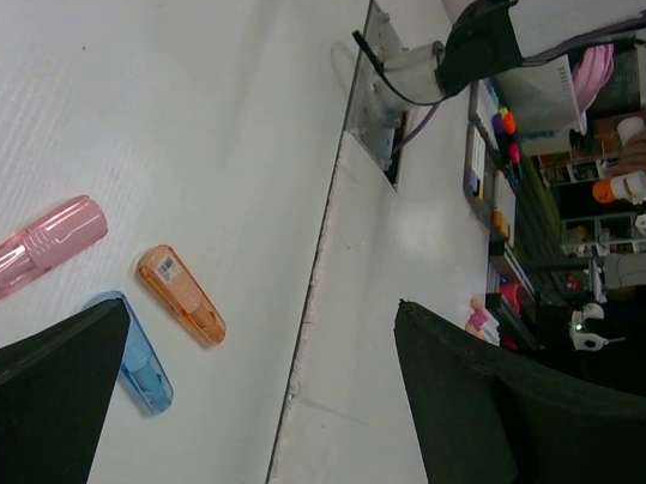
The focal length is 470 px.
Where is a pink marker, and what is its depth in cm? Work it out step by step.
Position in the image: (70, 229)
Edge pixels: (14, 234), (40, 276)
Span in pixels = √((40 − 14)² + (276 − 234)²) = 49 px
Physical span ≈ 2.5 cm
Distance = focal length × physical span / span in pixels = 470 × 2.5 / 49 = 24.0 cm
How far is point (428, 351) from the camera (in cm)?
11.9
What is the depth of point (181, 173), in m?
0.332
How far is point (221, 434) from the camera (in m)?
0.342
